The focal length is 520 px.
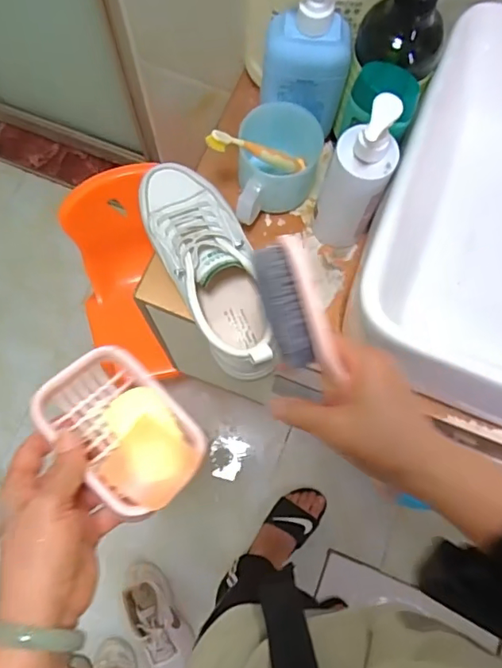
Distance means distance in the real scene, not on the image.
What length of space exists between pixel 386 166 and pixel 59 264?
1.037 metres

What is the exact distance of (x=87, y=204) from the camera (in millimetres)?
875

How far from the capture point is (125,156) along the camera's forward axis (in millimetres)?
1356

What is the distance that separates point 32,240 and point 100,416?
1.025 metres

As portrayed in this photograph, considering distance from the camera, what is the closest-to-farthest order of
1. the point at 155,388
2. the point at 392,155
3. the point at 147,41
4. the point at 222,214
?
the point at 155,388
the point at 392,155
the point at 222,214
the point at 147,41

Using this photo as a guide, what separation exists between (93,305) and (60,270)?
323 mm

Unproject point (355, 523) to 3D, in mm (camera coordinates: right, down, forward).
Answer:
(239, 433, 1186)

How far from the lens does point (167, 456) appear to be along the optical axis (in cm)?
39.3

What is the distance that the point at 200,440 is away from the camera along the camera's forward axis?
0.399 metres

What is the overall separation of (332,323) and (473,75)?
0.947ft

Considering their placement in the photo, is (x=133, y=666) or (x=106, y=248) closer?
(x=106, y=248)

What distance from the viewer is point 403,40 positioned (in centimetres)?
46.2

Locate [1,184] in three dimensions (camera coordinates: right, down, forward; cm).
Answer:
(-61.4, -36.8, 127.5)

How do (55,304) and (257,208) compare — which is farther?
(55,304)

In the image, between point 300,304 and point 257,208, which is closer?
point 300,304

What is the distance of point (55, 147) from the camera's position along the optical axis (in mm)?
1371

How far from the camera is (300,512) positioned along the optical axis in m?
1.166

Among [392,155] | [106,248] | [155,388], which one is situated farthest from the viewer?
[106,248]

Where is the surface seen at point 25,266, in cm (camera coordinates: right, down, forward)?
(-56.2, -16.7, 129.1)

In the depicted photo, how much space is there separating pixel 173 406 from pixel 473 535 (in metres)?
0.225

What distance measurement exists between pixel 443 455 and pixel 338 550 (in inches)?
37.85

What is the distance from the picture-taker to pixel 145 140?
1174 mm

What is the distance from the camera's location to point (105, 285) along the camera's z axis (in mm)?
1020
